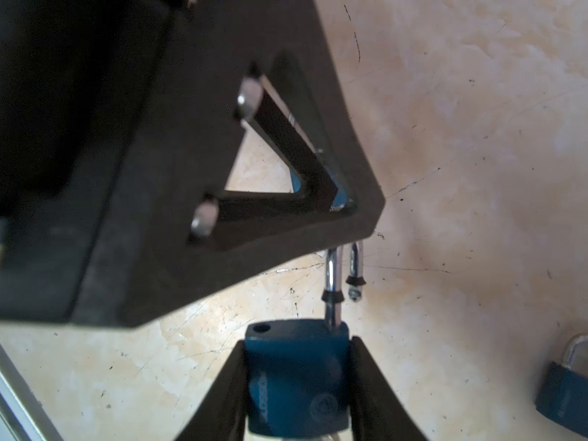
Input: From this vantage point, how far off is the spot at (239, 321) (meters)?
Output: 0.193
Input: Nearer to camera: the blue padlock at pixel (296, 381), or the spot at (402, 307)?
Output: blue padlock at pixel (296, 381)
Input: From this vantage point, how far off is the spot at (376, 35) (meters)?
Output: 0.196
Input: Depth estimate for the spot at (151, 343), please. In meters, please.
Output: 0.196
